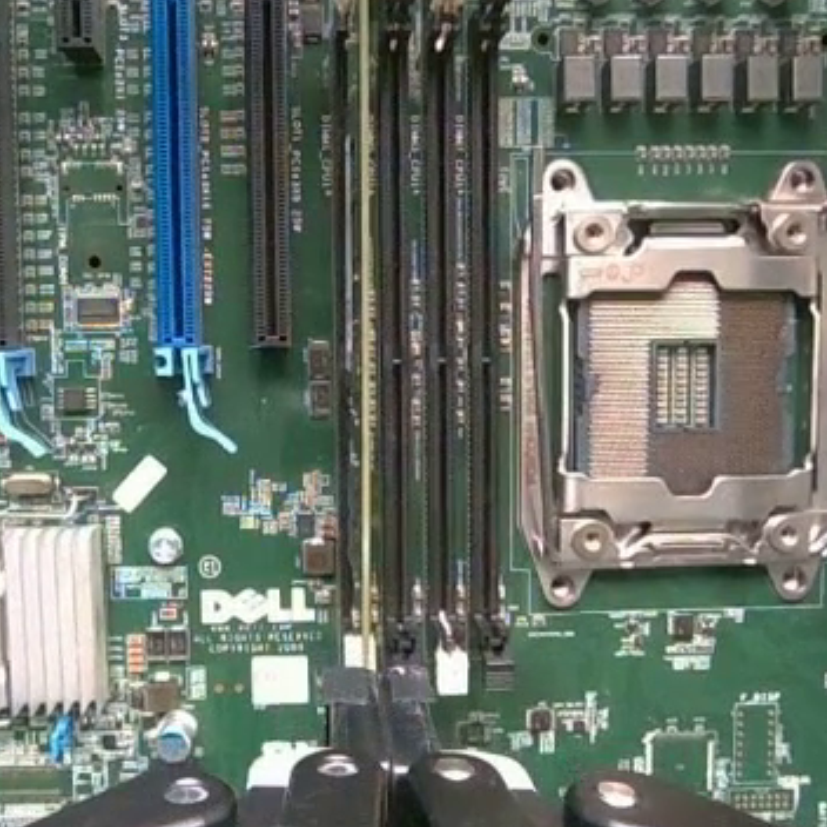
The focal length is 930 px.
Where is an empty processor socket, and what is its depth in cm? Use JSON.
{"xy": [691, 386], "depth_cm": 21.6}
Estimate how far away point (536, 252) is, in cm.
19.9
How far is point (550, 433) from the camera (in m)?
0.21
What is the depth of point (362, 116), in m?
0.18
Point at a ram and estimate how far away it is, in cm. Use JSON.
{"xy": [370, 304], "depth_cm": 21.3}
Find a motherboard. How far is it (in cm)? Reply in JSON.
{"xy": [273, 565], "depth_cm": 21.8}
